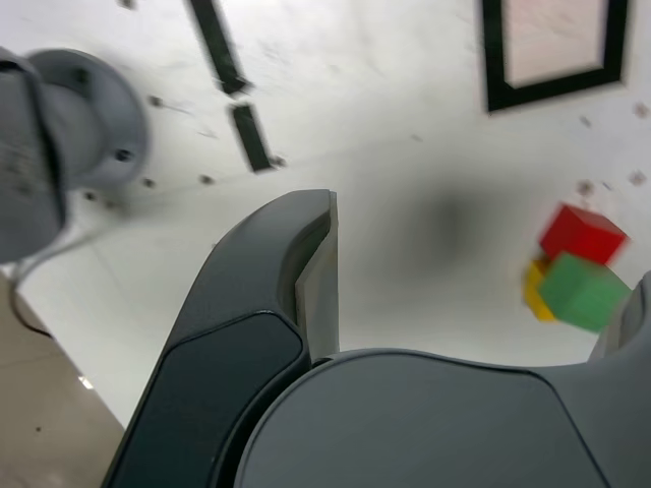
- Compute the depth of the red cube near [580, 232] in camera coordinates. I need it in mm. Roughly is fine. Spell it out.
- three hundred six millimetres
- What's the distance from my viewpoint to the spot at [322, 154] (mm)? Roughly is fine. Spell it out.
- three hundred thirteen millimetres
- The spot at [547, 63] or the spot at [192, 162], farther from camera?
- the spot at [192, 162]
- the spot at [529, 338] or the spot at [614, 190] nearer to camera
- the spot at [614, 190]
